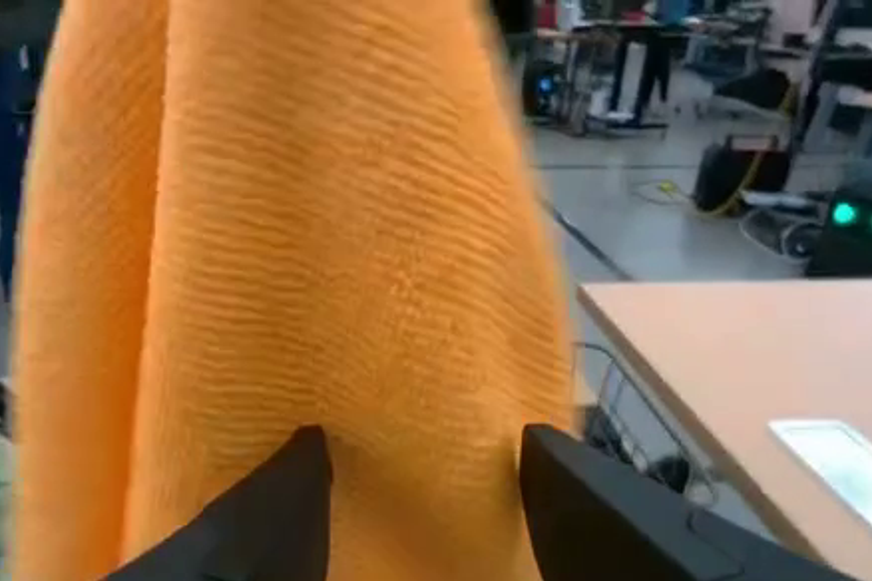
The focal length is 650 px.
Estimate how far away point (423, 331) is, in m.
0.102
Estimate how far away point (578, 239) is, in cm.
352.4
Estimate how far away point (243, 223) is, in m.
0.100
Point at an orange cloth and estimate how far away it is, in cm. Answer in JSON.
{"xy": [303, 239], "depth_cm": 10.1}
